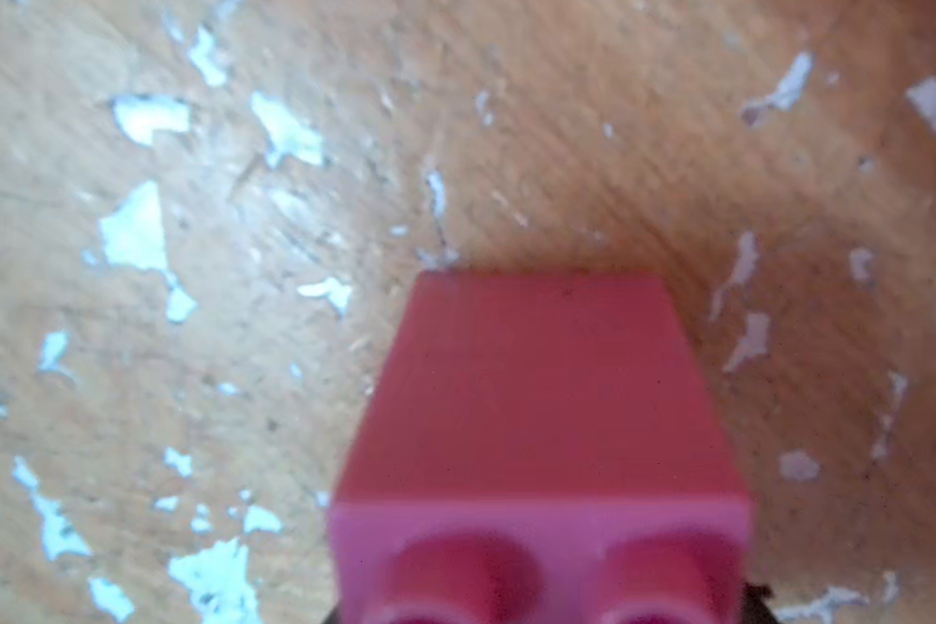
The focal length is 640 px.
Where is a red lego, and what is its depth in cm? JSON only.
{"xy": [538, 501], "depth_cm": 4.8}
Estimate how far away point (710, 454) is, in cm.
5.2
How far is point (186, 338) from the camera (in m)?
0.085
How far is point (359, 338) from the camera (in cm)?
8.5
